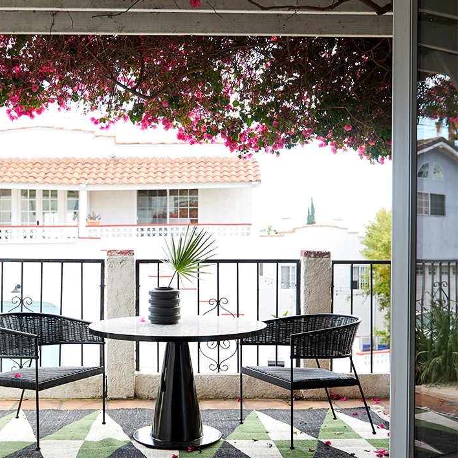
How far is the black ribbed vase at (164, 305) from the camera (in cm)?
381.1
